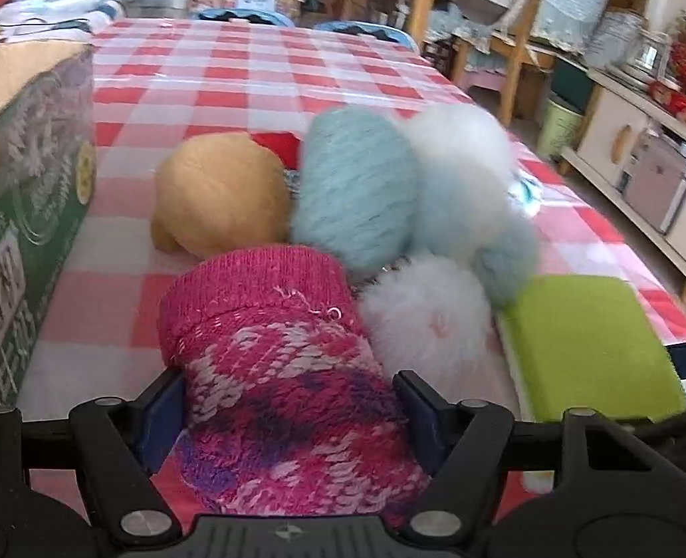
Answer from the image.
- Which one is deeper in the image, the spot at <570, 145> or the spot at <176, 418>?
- The spot at <570, 145>.
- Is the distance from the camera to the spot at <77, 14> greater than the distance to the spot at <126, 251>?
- Yes.
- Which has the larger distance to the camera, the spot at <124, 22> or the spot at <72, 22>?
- The spot at <72, 22>.
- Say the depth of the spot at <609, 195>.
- Around 1302 mm.
